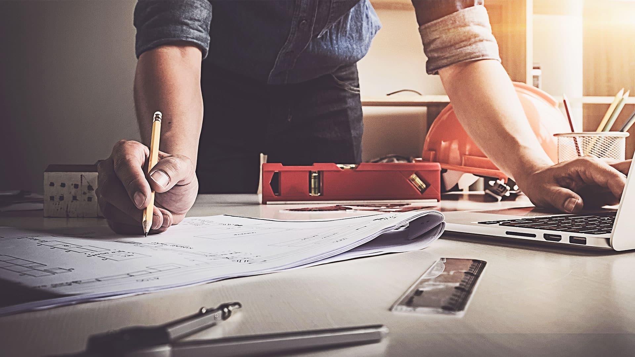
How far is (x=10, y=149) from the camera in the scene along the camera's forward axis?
1.54m

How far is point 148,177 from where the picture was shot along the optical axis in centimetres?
45

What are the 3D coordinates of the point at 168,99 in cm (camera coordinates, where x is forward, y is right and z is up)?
(69, -22, 11)

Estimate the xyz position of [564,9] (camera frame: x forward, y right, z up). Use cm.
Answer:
(219, 113, 77)

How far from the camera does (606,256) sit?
14.3 inches

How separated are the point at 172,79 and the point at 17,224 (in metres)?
0.28

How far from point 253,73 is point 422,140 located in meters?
1.16

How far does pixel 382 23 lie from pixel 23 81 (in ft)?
4.48

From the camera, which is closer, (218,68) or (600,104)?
(218,68)

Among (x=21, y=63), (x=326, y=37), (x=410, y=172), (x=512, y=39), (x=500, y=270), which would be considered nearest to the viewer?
(x=500, y=270)

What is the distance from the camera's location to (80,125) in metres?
1.66

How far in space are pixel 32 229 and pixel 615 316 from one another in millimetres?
530

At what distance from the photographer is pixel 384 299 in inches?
9.7

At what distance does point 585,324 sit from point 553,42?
2320 mm

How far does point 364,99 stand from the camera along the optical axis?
72.3 inches

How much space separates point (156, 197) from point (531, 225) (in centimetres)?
39

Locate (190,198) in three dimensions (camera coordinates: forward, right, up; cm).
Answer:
(56, -15, -2)

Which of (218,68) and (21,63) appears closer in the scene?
(218,68)

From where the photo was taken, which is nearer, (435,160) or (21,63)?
(435,160)

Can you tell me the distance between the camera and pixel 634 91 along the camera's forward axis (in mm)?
2182

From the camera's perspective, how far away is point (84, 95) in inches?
65.1

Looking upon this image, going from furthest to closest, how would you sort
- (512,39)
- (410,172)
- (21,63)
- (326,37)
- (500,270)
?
1. (512,39)
2. (21,63)
3. (326,37)
4. (410,172)
5. (500,270)

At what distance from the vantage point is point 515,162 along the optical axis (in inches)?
30.8
